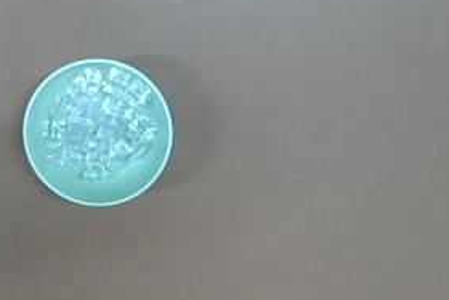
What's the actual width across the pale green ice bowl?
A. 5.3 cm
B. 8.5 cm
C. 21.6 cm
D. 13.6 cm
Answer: D
